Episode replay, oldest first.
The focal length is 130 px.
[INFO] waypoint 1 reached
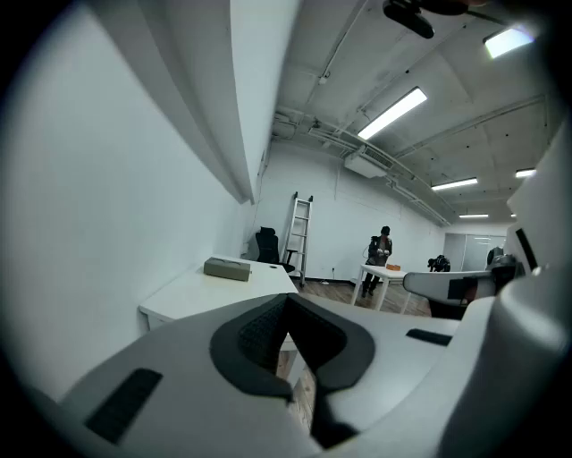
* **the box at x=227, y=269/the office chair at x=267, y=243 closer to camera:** The box.
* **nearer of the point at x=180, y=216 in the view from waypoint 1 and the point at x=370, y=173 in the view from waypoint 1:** The point at x=180, y=216 in the view from waypoint 1.
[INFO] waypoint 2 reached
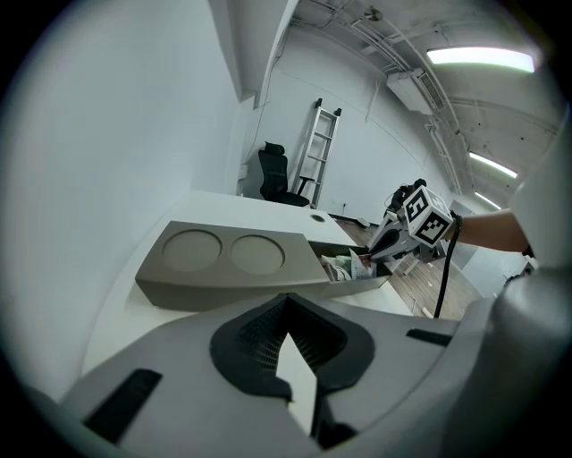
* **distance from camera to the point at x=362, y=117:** 183 centimeters.
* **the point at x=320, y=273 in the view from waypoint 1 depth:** 312 centimeters.
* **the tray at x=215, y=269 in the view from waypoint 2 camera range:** 14 centimeters.
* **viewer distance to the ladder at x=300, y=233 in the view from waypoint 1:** 299 centimeters.
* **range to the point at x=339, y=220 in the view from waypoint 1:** 320 centimeters.
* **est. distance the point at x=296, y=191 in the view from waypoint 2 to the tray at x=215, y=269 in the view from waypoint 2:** 212 centimeters.
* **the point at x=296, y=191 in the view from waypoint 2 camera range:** 215 centimeters.
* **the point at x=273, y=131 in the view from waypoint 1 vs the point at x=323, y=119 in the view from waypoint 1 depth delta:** 43 centimeters.
